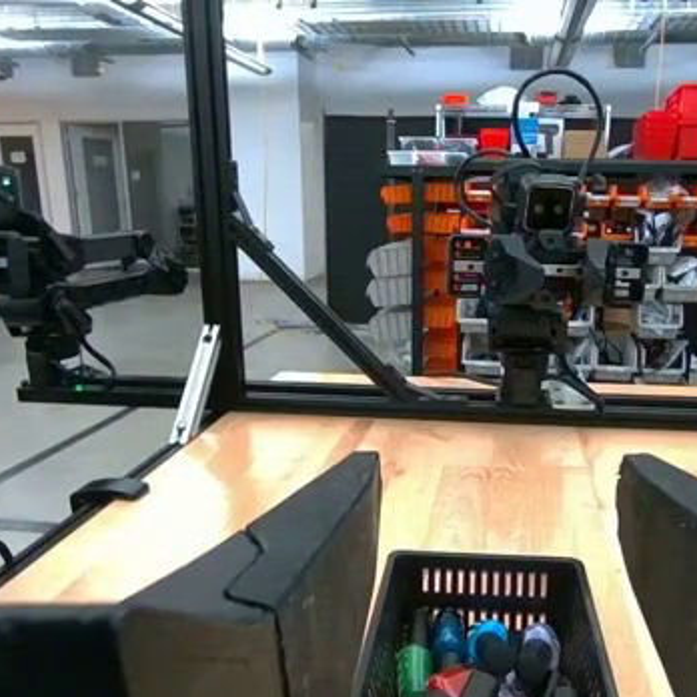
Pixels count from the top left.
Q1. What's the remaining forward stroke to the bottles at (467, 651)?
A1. ~18.3 cm.

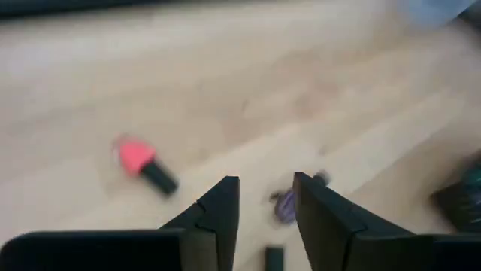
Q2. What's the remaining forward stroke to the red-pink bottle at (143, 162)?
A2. ~8.4 cm.

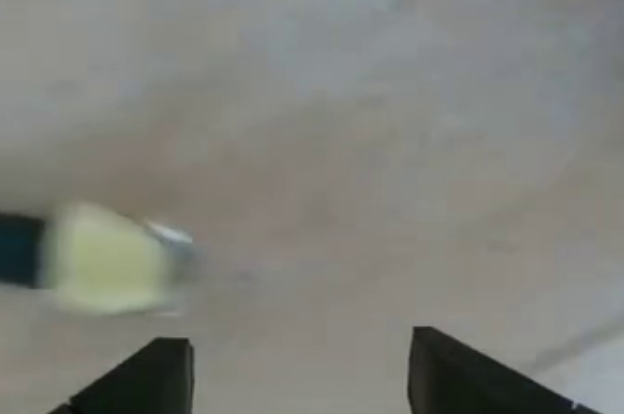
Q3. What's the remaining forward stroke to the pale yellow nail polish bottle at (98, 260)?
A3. ~3.6 cm.

